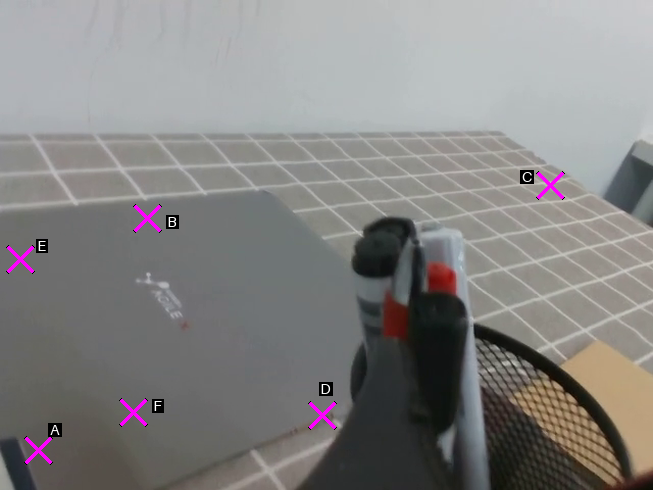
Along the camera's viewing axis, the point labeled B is 41 centimeters out.
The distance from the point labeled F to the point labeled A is 4 centimeters.
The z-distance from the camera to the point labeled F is 27 centimeters.
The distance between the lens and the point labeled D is 30 centimeters.
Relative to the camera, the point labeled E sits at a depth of 34 centimeters.
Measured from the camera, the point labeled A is 24 centimeters away.
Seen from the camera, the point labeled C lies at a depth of 70 centimeters.
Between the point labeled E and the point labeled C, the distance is 56 centimeters.
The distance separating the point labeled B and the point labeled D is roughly 19 centimeters.
